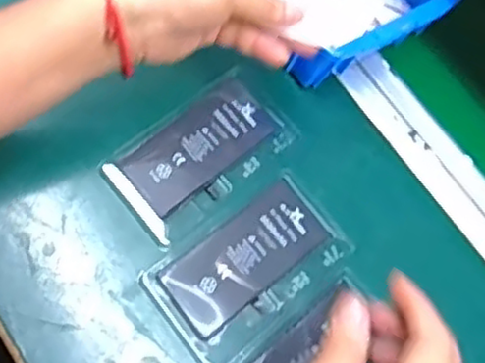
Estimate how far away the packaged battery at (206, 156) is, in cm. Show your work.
Edges: (127, 206), (261, 98)
Actual size ≈ 11.9 cm
Size in pixels = √((261 − 127)² + (206 − 98)²) = 172 px
Focal length ≈ 700 px
Distance = focal length × actual size ÷ size in pixels = 700 × 11.9 ÷ 172 = 48.4 cm
